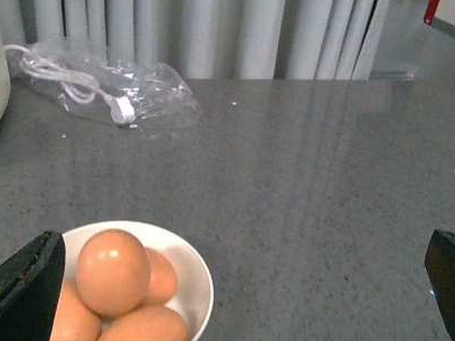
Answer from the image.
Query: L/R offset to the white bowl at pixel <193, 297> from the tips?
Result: The arm's lateral step to align the jaws with the white bowl is 1.3cm left.
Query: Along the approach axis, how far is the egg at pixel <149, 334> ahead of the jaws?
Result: Looking down the gripper's axis, the fingertips are behind the egg at pixel <149, 334> by 8.3cm.
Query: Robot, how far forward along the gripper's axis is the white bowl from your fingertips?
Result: The white bowl lies ahead of the gripper tips, along the gripper axis, by 12.0cm.
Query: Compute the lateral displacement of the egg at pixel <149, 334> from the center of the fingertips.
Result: The lateral shift required before the jaws line up with the egg at pixel <149, 334> is 3.7cm left.
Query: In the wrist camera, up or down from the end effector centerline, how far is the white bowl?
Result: To bring the jaws onto the white bowl vertically in the wrist view, the gripper should travel 15.7cm down.
